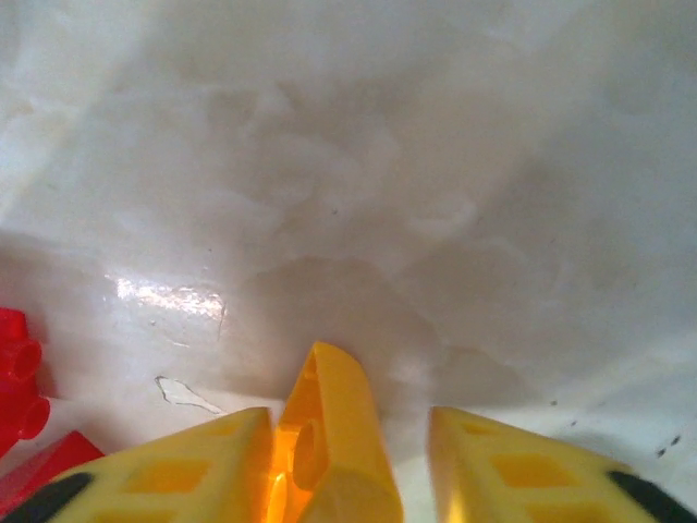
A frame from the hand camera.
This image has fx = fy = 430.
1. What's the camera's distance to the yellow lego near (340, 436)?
About 69 millimetres.
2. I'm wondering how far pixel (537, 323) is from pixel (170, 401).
About 87 millimetres.
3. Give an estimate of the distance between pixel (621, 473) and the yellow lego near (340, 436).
About 43 millimetres.
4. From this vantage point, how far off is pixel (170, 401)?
About 104 millimetres.
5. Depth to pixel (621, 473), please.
About 63 millimetres.
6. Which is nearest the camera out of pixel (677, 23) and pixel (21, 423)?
Pixel (677, 23).
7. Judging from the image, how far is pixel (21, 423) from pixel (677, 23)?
About 148 millimetres.
